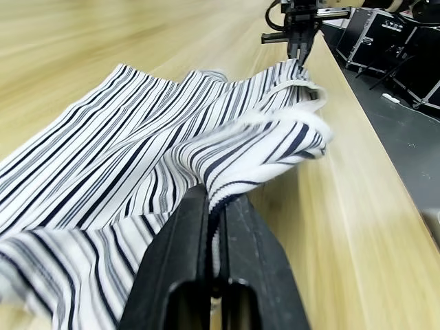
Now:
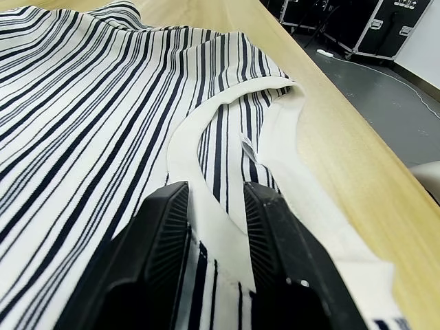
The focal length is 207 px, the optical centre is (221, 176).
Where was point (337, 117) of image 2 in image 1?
[386, 177]
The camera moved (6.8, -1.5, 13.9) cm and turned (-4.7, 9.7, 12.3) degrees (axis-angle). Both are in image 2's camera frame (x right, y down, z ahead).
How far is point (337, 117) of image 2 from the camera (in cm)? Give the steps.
Match in image 1: (386, 177)
Lens distortion: small
With the camera's turn undone = (386, 177) rotated by (4.7, -9.7, -12.3) degrees = (332, 133)
Shift in y = 133 - 117 = 16 px
Pixels from centre = 133 - 176 = -43 px
Depth = (focal length * move down - pixels from centre * move ahead) / shift = (207 * (-1.5) - (-43) * 13.9) / 16 = (-310.5 - (-597.7)) / 16 = 287.2 / 16 = 17.9 cm
